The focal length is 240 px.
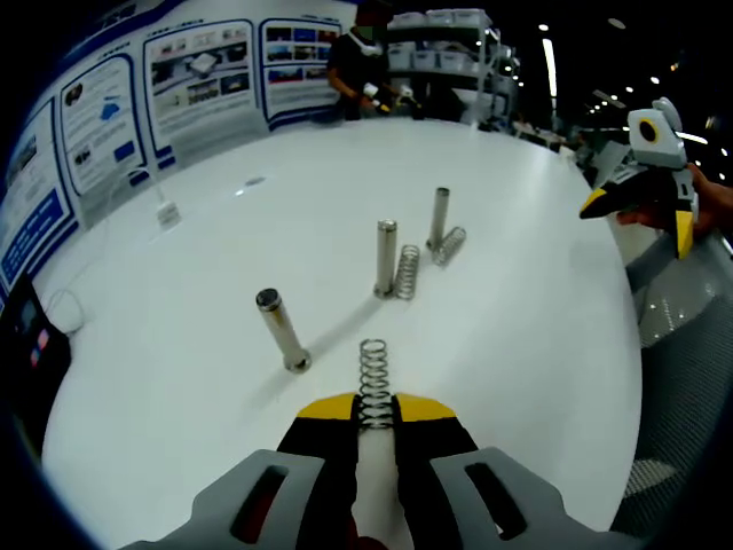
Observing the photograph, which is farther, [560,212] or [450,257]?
[560,212]

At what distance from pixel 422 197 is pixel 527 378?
0.252m

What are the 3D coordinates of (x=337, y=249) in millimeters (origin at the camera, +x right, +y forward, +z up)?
(-30, 218, 28)

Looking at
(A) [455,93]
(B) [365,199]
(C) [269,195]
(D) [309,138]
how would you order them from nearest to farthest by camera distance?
(B) [365,199]
(C) [269,195]
(D) [309,138]
(A) [455,93]

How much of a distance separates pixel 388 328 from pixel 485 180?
36.5 cm

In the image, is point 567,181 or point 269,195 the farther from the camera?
point 567,181

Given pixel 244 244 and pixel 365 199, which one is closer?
pixel 244 244

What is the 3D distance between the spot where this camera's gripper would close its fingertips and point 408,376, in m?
0.023

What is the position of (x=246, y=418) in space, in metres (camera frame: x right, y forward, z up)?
(-0.069, 0.107, -0.077)

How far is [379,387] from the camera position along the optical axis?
0.406 ft

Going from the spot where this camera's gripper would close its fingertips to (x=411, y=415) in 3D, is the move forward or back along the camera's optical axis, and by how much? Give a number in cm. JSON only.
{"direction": "back", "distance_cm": 3.4}

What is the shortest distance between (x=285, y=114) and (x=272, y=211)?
7.149ft

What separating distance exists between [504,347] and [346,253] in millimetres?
149

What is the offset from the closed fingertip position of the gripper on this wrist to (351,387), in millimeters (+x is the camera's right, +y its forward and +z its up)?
(-14, 9, -1)

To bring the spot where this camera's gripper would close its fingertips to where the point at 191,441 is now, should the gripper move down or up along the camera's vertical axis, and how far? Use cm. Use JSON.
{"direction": "down", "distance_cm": 3.5}

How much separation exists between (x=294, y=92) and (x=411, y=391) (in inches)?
98.70

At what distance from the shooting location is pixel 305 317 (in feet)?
0.528

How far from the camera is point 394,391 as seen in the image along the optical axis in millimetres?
123

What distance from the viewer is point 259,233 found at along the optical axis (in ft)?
0.803

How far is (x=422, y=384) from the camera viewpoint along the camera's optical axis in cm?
12.6

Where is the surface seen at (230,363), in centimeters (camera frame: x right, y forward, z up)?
(-9.0, 13.2, -5.4)

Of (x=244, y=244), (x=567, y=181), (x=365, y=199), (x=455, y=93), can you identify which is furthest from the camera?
(x=455, y=93)

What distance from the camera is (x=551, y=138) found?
137.40 inches

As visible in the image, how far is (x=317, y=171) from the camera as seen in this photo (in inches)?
15.55

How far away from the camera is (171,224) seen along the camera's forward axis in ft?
0.881

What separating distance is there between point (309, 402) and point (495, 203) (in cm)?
33.3

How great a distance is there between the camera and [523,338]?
0.144 meters
